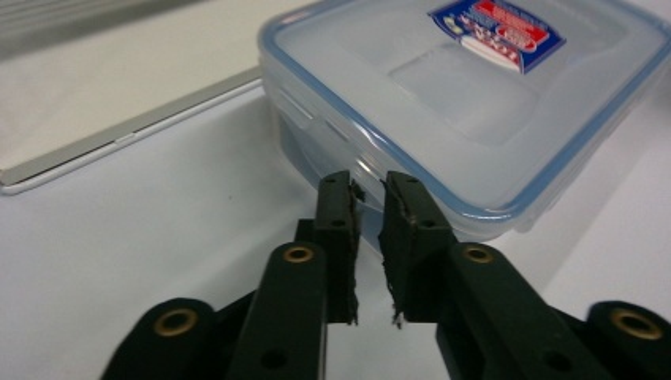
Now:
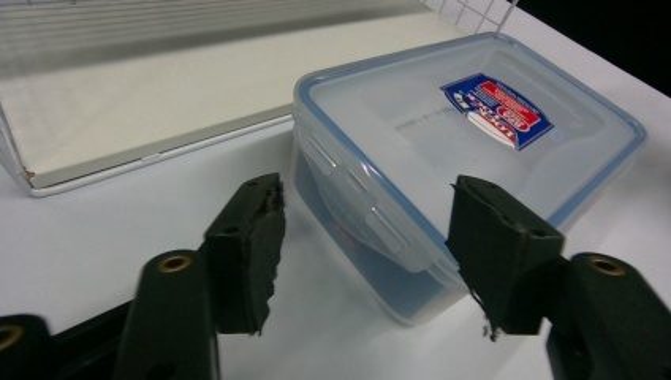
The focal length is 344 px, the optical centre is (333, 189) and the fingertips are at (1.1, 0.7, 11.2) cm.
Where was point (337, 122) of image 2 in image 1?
[310, 68]
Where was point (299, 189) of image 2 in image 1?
[287, 153]
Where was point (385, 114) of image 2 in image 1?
[367, 52]
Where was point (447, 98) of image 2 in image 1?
[436, 25]
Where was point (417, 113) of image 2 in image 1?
[403, 46]
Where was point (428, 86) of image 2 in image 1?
[414, 15]
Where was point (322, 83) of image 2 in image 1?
[289, 27]
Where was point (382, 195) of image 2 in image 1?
[366, 144]
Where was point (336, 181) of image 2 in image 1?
[314, 134]
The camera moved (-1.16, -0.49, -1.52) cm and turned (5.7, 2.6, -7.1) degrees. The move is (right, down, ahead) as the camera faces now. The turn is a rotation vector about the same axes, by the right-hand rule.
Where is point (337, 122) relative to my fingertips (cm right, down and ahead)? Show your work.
Same point in image 1: (310, 68)
Lens distortion: small
With the camera's turn undone = (310, 68) rotated by (-5.7, -2.6, 7.1) degrees = (308, 102)
Shift in x = 308 − 337 = -29 px
Pixels from centre = 308 − 333 = -25 px
Depth = (focal length × move right − pixels from centre × move ahead) ÷ shift = (344 × (-1.16) − (-25) × (-1.52)) ÷ (-29) = (-399.04 − 38) ÷ (-29) = -437.04 ÷ (-29) = 15.1 cm
Right of the camera = (x − centre x) × depth ÷ focal length = (337 − 333) × 15.1 ÷ 344 = 0.2 cm
Down from the camera = (y − centre y) × depth ÷ focal length = (122 − 189) × 15.1 ÷ 344 = -2.9 cm
Offset = (right, down, depth) − fingertips = (0.2, -2.9, 15.1) − (1.1, 0.7, 11.2) = (-0.9, -3.6, 3.9) cm
Is that point where the fingertips would close? no
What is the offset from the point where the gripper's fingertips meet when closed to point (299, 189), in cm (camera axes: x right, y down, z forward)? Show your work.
Same point in image 1: (287, 153)
Lens distortion: small
With the camera's turn undone = (287, 153) rotated by (-5.7, -2.6, 7.1) degrees = (274, 181)
Shift in x = 274 − 299 = -25 px
Pixels from centre = 274 − 333 = -59 px
Depth = (focal length × move right − pixels from centre × move ahead) ÷ shift = (344 × (-1.16) − (-59) × (-1.52)) ÷ (-25) = (-399.04 − 89.68) ÷ (-25) = -488.72 ÷ (-25) = 19.5 cm
Right of the camera = (x − centre x) × depth ÷ focal length = (299 − 333) × 19.5 ÷ 344 = -1.9 cm
Down from the camera = (y − centre y) × depth ÷ focal length = (189 − 189) × 19.5 ÷ 344 = 0.0 cm
Offset = (right, down, depth) − fingertips = (-1.9, 0.0, 19.5) − (1.1, 0.7, 11.2) = (-3.0, -0.7, 8.3) cm
Is that point where the fingertips would close? no
